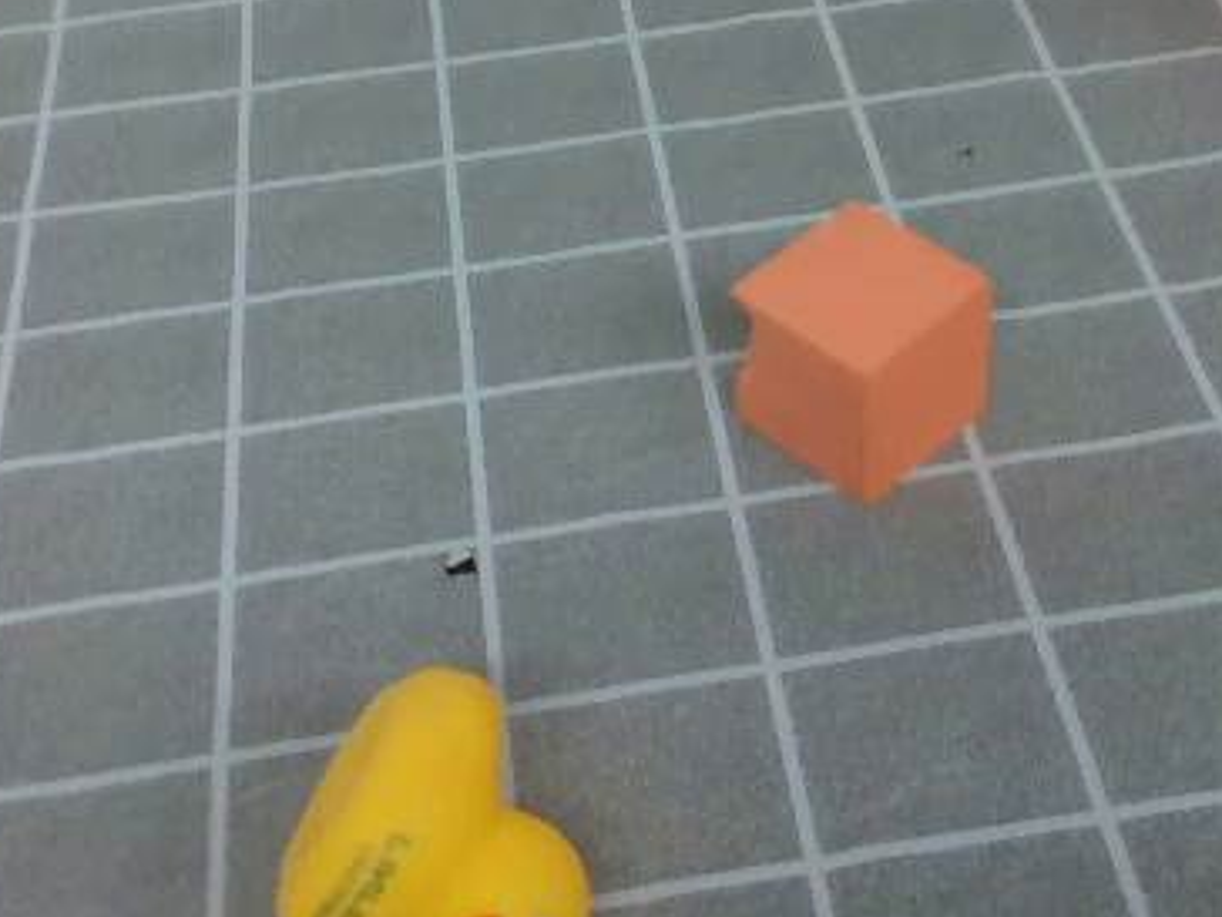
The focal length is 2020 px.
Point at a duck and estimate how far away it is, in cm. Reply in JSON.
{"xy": [431, 885], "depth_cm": 30.6}
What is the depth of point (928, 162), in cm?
47.6
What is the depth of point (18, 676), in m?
0.379
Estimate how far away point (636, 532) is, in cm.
39.5
